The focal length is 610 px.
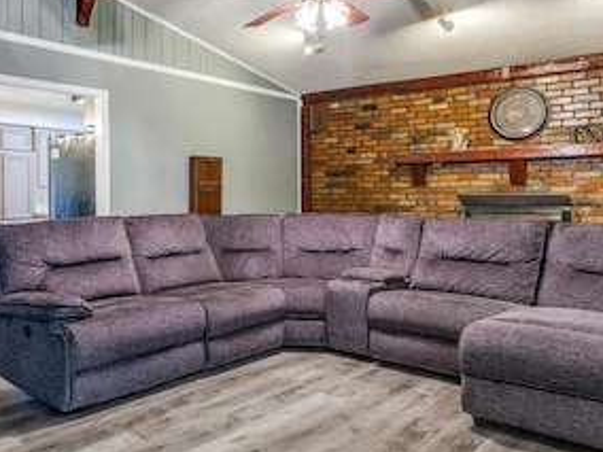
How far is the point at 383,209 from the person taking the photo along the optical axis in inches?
281

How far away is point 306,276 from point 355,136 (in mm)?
2867

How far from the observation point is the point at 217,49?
644 centimetres

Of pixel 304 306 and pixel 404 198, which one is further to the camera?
pixel 404 198

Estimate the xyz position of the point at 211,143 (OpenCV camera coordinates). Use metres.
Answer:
(-0.99, -0.88, 6.41)

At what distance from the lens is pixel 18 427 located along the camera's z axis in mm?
2765

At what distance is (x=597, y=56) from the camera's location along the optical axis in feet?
19.6

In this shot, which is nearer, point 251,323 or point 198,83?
point 251,323

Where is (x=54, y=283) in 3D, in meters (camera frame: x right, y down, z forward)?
(-1.48, 0.35, 3.43)

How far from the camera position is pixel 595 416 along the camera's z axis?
2.97m

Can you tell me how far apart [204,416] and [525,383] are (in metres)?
1.48

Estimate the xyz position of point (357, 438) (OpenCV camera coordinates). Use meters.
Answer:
(0.23, 0.97, 2.98)

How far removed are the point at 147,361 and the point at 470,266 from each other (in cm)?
221

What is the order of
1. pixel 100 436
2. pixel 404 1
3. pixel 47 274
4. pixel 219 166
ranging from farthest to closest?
pixel 219 166, pixel 404 1, pixel 47 274, pixel 100 436

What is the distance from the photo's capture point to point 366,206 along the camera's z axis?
7.29m

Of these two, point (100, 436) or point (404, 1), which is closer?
point (100, 436)

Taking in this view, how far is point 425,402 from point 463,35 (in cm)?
353

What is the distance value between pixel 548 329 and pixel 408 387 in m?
0.97

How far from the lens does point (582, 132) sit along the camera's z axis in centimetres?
609

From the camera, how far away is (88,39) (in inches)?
198

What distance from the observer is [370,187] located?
7232 millimetres

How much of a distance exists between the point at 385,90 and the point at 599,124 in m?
2.02

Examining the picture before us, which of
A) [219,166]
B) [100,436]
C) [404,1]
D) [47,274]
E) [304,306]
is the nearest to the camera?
[100,436]
